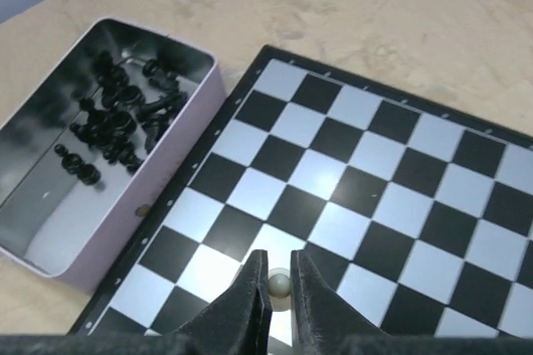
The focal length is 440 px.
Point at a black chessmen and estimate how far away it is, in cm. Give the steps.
Pixel: (76, 167)
Edge pixels: (54, 150), (97, 181)
Size in pixels = sqrt((97 - 54)**2 + (181 - 150)**2) = 53 px
Physical size ~ 3.8 cm
Distance = focal length * physical size / size in pixels = 440 * 3.8 / 53 = 31.5 cm
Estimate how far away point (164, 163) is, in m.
0.30
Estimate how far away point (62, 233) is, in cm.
31.9
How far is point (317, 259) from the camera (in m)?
0.28
